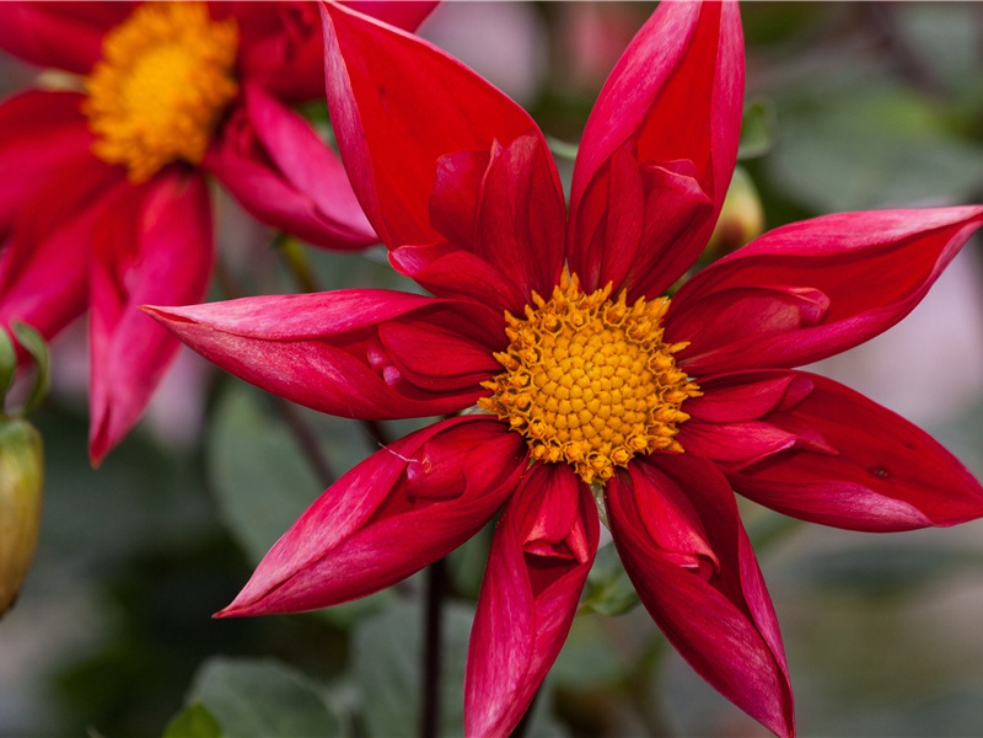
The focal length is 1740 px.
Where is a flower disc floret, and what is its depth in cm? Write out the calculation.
Pixel: (591, 380)
Edges: (505, 331), (685, 420)
Apparent size = sqrt((685 - 505)**2 + (420 - 331)**2) = 201 px
Actual size ~ 2.1 cm
Depth = focal length * actual size / apparent size = 1740 * 2.1 / 201 = 18.2 cm
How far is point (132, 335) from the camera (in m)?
0.205
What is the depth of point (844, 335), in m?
0.172
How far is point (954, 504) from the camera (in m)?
0.174
